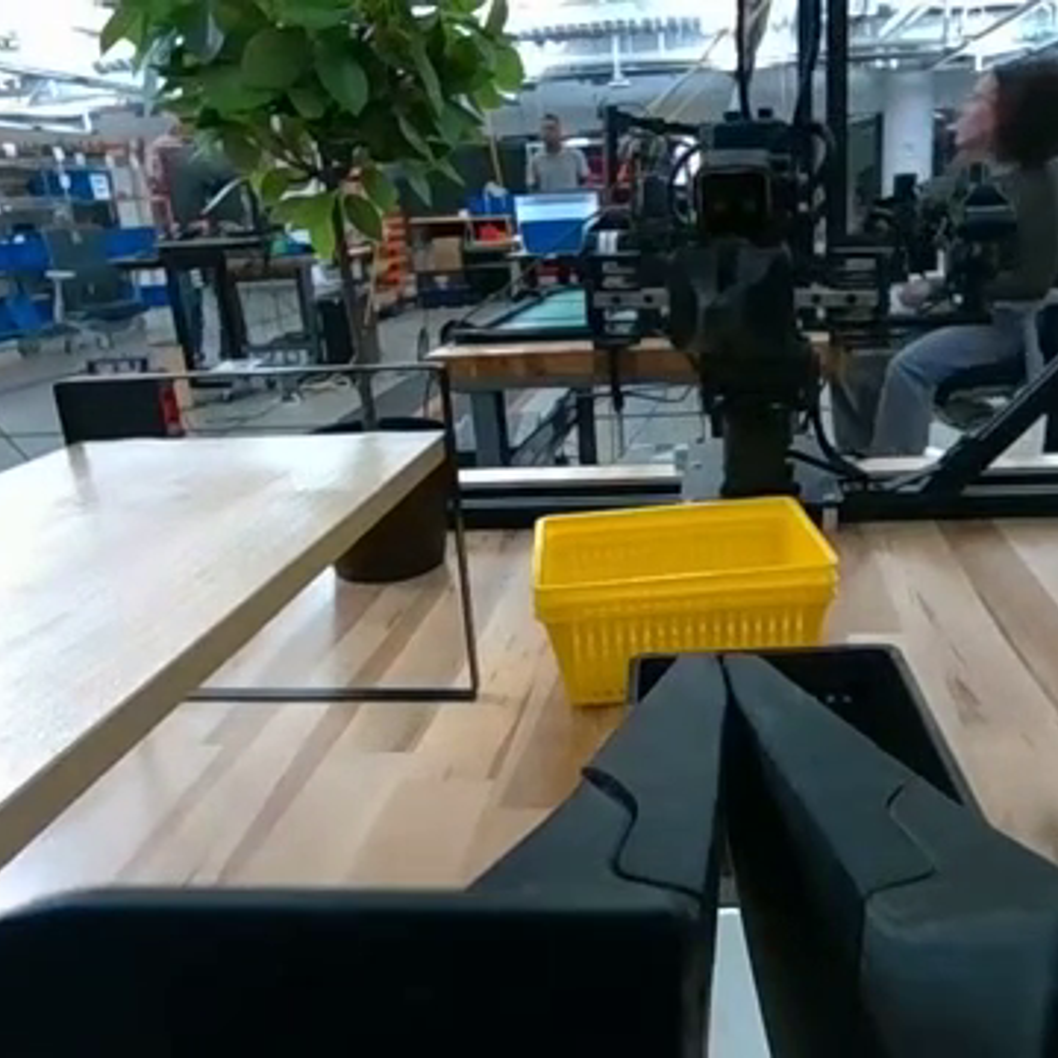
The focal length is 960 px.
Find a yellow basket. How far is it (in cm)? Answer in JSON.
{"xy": [624, 598], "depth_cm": 47.1}
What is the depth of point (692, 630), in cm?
48.5
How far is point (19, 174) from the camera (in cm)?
415.3
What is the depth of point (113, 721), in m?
0.22
